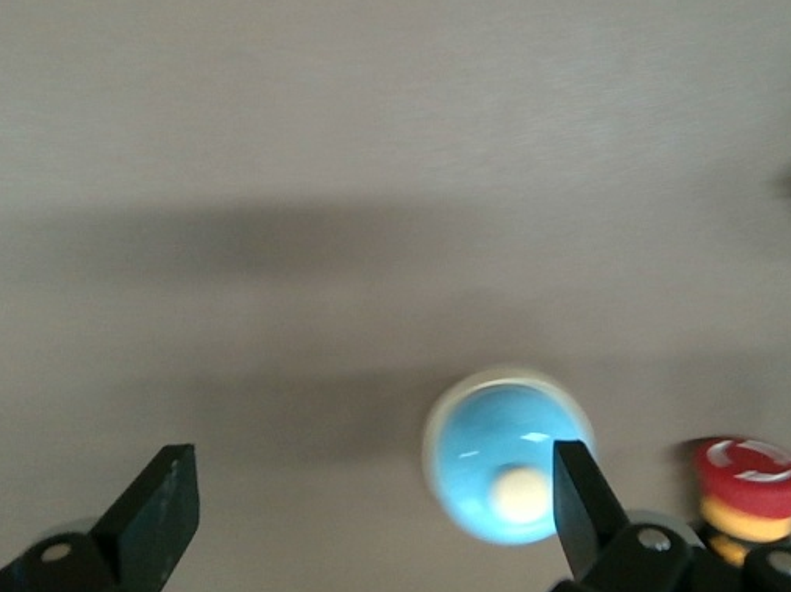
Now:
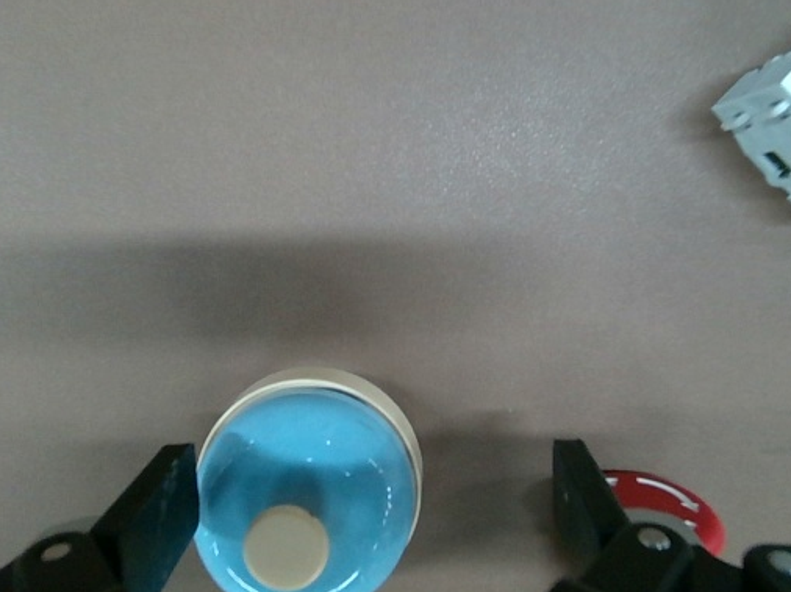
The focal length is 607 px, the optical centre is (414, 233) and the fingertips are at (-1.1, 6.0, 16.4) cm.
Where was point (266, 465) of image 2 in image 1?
[493, 438]
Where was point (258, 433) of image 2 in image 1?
[479, 417]
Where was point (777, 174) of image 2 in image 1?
out of view
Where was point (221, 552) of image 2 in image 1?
[470, 490]
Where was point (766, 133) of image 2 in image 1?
out of view
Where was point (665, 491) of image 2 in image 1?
[760, 453]
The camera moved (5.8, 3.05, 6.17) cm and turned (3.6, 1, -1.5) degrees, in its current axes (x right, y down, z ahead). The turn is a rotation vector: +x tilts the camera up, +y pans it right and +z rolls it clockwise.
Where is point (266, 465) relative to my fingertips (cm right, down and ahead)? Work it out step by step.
In image 1: (493, 438)
Lens distortion: small
Without the rotation = (493, 438) rotated by (-3.6, -1, 1.5) degrees = (478, 483)
Disparity in x = 478 - 266 = 212 px
Pixels from centre = 478 - 414 = 64 px
Depth = (focal length · move right - pixels from centre · move ahead) / disparity = (607 · 5.8 - 64 · 6.17) / 212 = (3520.6 - 394.88) / 212 = 3125.72 / 212 = 14.7 cm
Right of the camera = (x - centre x) · depth / focal length = (266 - 414) · 14.7 / 607 = -3.6 cm
Down from the camera = (y - centre y) · depth / focal length = (465 - 233) · 14.7 / 607 = 5.6 cm
From the fingertips = (right, down, depth) - fingertips = (-3.6, 5.6, 14.7) - (-1.1, 6.0, 16.4) = (-2.5, -0.4, -1.7) cm
Between the fingers? maybe
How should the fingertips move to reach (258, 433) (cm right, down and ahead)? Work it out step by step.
In image 1: (479, 417)
Lens distortion: small
Without the rotation = (479, 417) rotated by (-3.6, -1, 1.5) degrees = (464, 461)
Disparity in x = 464 - 258 = 206 px
Pixels from centre = 464 - 414 = 50 px
Depth = (focal length · move right - pixels from centre · move ahead) / disparity = (607 · 5.8 - 50 · 6.17) / 206 = (3520.6 - 308.5) / 206 = 3212.1 / 206 = 15.6 cm
Right of the camera = (x - centre x) · depth / focal length = (258 - 414) · 15.6 / 607 = -4.0 cm
Down from the camera = (y - centre y) · depth / focal length = (433 - 233) · 15.6 / 607 = 5.1 cm
From the fingertips = (right, down, depth) - fingertips = (-4.0, 5.1, 15.6) - (-1.1, 6.0, 16.4) = (-2.9, -0.9, -0.8) cm
Between the fingers? maybe
